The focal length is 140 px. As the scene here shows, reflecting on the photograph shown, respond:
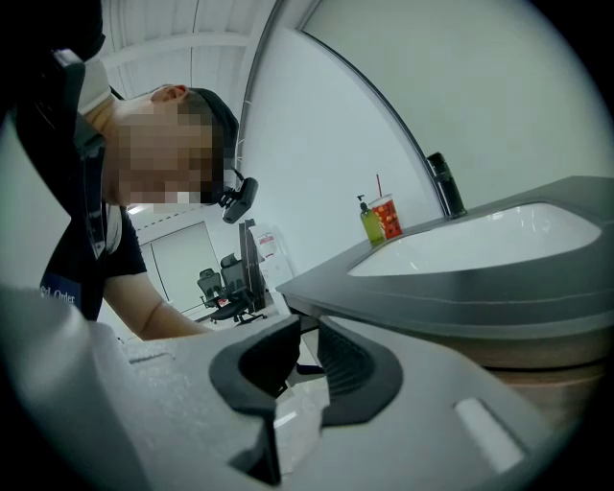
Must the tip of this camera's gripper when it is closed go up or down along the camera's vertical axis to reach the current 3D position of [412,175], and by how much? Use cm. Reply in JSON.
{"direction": "up", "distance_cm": 31.9}

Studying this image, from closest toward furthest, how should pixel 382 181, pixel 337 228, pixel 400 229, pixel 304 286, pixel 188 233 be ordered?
1. pixel 304 286
2. pixel 400 229
3. pixel 382 181
4. pixel 337 228
5. pixel 188 233

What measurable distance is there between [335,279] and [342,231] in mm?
630

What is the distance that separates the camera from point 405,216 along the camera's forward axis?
53.4cm

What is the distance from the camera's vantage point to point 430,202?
447 millimetres

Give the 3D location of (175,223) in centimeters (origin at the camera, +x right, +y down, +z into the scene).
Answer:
(-367.3, -58.9, 315.9)

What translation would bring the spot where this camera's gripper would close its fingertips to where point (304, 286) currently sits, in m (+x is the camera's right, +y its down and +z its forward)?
(0.001, 0.047, 0.233)

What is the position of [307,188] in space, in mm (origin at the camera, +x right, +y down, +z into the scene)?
(3, -422, 1030)

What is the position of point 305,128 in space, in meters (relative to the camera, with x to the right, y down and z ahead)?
(-0.010, -0.773, 0.805)

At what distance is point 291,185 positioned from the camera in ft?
3.937

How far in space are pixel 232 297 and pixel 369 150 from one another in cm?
220.9

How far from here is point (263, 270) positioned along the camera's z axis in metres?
1.761

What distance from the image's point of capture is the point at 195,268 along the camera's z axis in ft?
10.957

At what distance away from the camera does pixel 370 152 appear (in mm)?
552

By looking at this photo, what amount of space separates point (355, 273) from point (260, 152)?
1774mm

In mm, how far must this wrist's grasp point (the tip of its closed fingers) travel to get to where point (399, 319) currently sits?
99

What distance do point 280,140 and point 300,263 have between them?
48.43 inches

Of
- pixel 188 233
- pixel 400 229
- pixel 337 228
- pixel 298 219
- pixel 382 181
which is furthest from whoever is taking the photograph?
pixel 188 233

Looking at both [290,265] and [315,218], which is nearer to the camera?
[315,218]

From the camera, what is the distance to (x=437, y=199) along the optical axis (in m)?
0.490

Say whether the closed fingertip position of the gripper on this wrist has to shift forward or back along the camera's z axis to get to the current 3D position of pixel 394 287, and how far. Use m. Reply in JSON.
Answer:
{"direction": "forward", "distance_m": 0.065}

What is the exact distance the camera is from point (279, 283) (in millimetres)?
1724

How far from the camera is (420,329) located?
10.1 cm

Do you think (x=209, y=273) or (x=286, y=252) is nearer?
(x=286, y=252)

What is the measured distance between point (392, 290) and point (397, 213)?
51.9 centimetres

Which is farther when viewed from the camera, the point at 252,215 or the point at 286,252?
the point at 252,215

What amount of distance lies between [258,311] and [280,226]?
5.965ft
